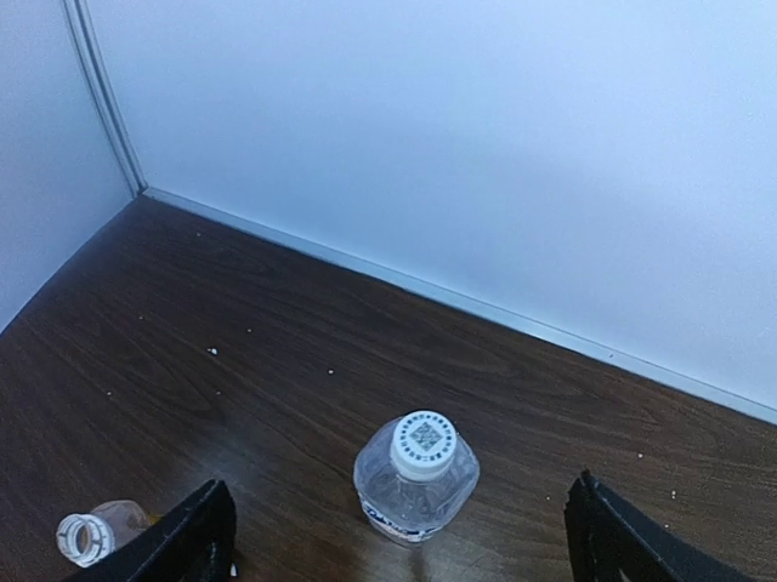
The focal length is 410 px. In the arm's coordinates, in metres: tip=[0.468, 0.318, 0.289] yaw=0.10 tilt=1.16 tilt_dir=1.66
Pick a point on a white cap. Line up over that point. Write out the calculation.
White cap: at (425, 435)
Where the gripper would land: (398, 572)
Error right in the image ≈ 0.012 m
Error up in the image ≈ 0.050 m
Image right, in the arm's axes = (cos(yaw), sin(yaw)) = (cos(0.10), sin(0.10)) = (0.995, 0.100)
Image up, in the arm's axes = (-sin(yaw), cos(yaw)) = (-0.100, 0.995)
Move = error right * image right + error up * image up = 0.012 * (0.995, 0.100) + 0.050 * (-0.100, 0.995) = (0.007, 0.051) m
New position = tip + move = (0.468, 0.318) + (0.007, 0.051) = (0.475, 0.369) m
Distance to move = sqrt(0.007^2 + 0.051^2) = 0.051 m
Lined up before the move (within 0.02 m)? 0.051 >= 0.02, so no
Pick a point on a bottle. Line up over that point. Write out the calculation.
Bottle: at (417, 472)
Where the gripper would land: (398, 572)
Error right in the image ≈ 0.008 m
Error up in the image ≈ 0.035 m
Image right, in the arm's axes = (cos(yaw), sin(yaw)) = (cos(0.10), sin(0.10)) = (0.995, 0.100)
Image up, in the arm's axes = (-sin(yaw), cos(yaw)) = (-0.100, 0.995)
Move = error right * image right + error up * image up = 0.008 * (0.995, 0.100) + 0.035 * (-0.100, 0.995) = (0.004, 0.036) m
New position = tip + move = (0.468, 0.318) + (0.004, 0.036) = (0.472, 0.354) m
Distance to move = sqrt(0.004^2 + 0.036^2) = 0.036 m
Lined up before the move (within 0.02 m)? 0.036 >= 0.02, so no
